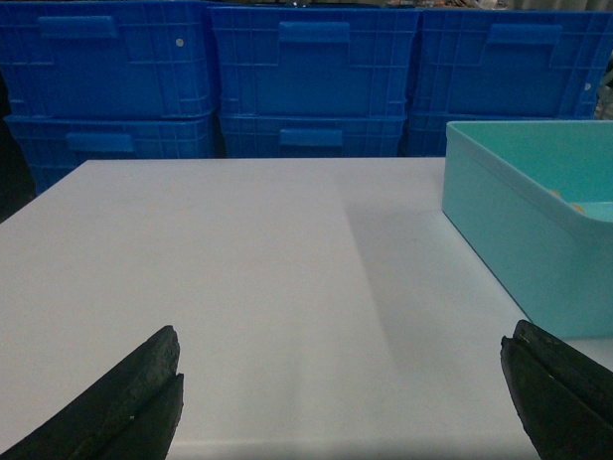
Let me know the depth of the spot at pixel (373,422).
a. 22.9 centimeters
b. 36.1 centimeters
a
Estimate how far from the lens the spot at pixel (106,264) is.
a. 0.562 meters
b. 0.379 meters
b
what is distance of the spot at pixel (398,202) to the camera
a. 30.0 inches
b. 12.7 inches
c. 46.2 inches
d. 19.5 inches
d
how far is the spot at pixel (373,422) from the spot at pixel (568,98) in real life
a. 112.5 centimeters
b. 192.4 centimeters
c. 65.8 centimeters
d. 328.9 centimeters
c
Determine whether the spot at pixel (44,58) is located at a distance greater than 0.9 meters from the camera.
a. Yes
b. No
b
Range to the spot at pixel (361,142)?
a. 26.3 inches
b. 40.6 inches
a
